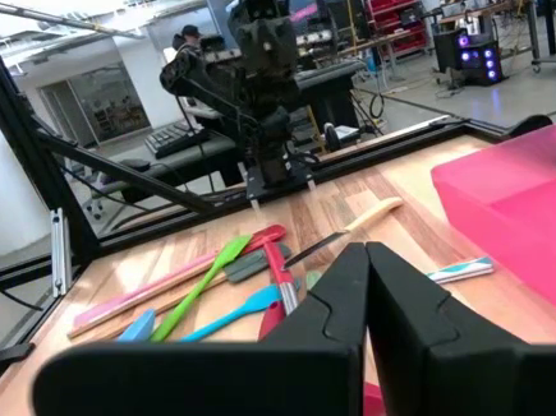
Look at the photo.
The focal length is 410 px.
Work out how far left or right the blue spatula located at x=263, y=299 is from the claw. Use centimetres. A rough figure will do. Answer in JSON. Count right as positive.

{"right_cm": -8}

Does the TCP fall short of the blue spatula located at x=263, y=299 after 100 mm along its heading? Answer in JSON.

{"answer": true}

